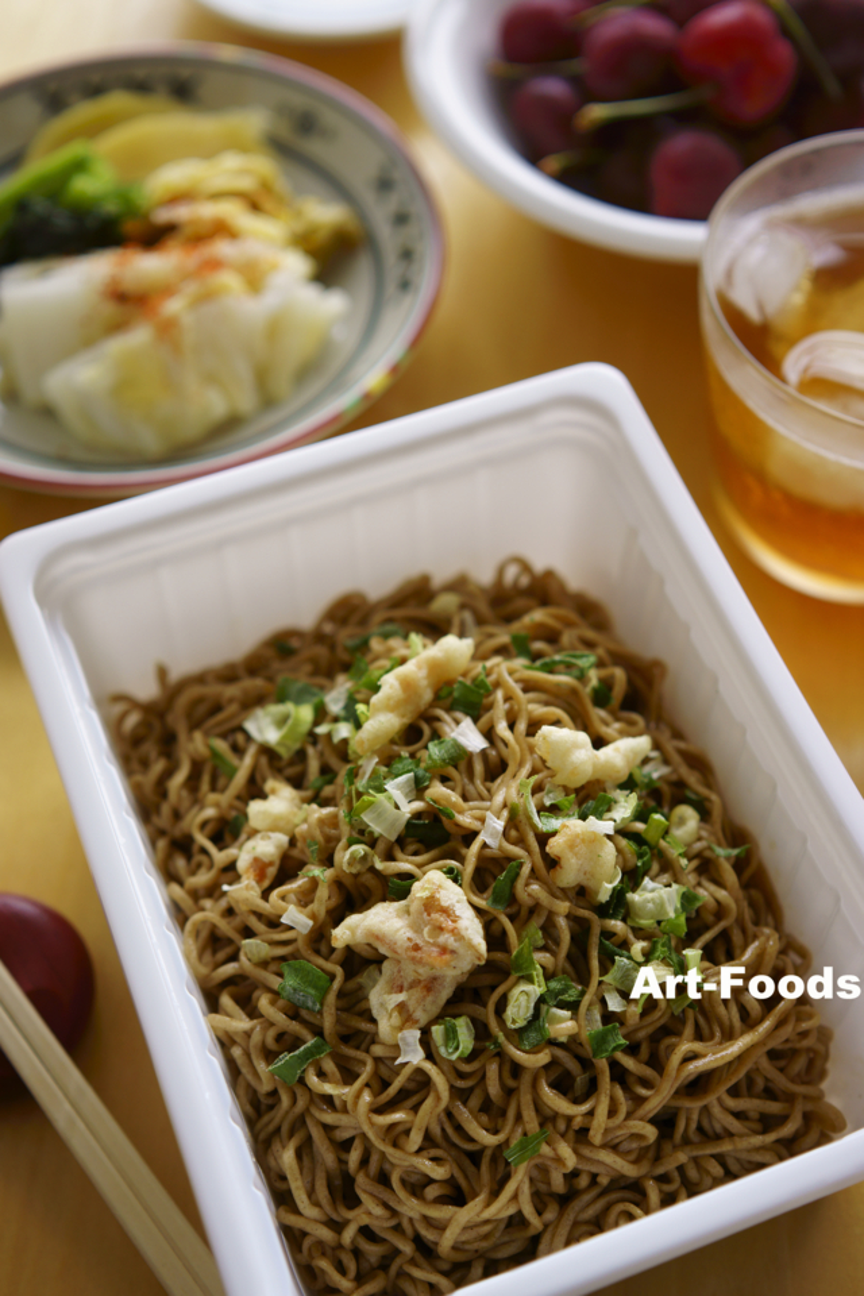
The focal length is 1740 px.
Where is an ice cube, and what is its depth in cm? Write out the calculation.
Pixel: (767, 273)
Endpoints: (740, 309), (797, 231)
Size in pixels = sqrt((797 - 740)^2 + (309 - 231)^2) = 97 px
Physical size: about 2.5 cm
Depth = focal length * physical size / size in pixels = 1740 * 2.5 / 97 = 44.8 cm
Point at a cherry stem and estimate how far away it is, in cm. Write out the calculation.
Pixel: (640, 107)
Endpoints: (573, 122), (716, 91)
Size in pixels = sqrt((716 - 573)^2 + (122 - 91)^2) = 146 px
Physical size: about 4.0 cm
Depth = focal length * physical size / size in pixels = 1740 * 4.0 / 146 = 47.7 cm
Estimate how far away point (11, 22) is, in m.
0.590
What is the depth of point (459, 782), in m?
0.373
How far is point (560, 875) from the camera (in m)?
0.357
